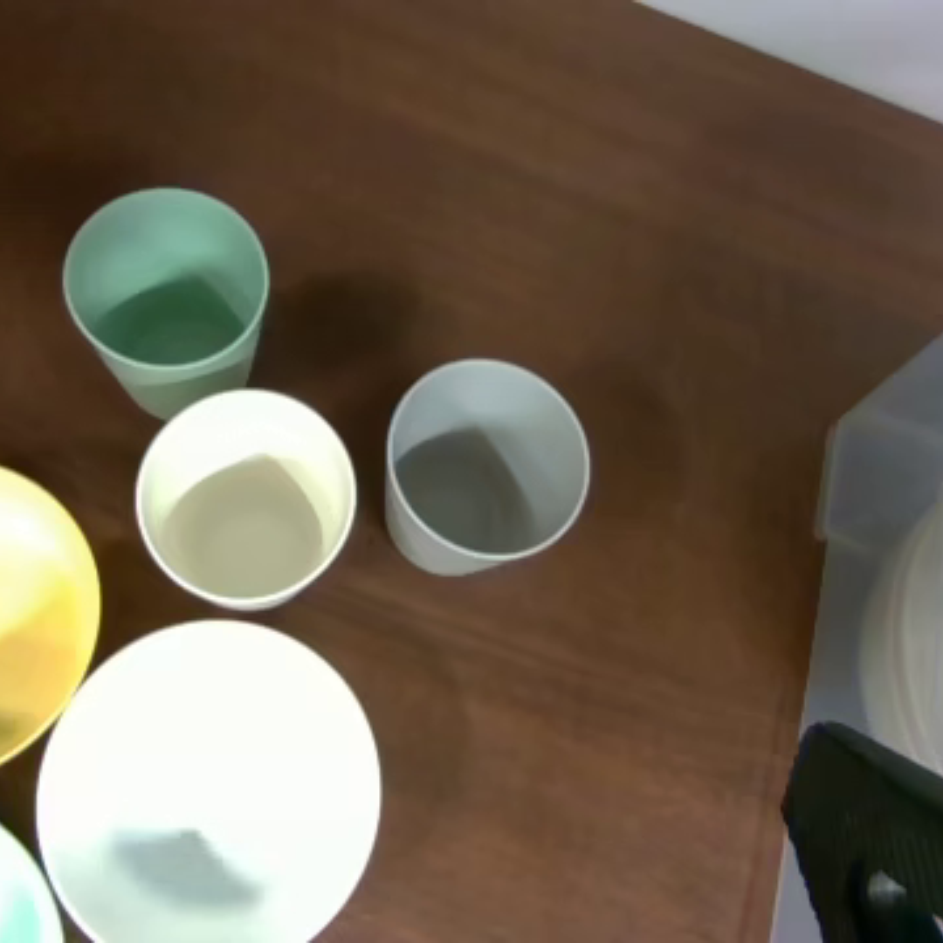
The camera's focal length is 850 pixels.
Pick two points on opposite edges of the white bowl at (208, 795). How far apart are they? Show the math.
Actual size ≈ 12.1 cm
Edge pixels: (40, 781), (378, 781)
Size in the image = 378 − 40 = 338 px
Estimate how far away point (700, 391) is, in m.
0.43
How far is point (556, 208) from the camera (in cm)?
46.1
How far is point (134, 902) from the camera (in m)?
0.31
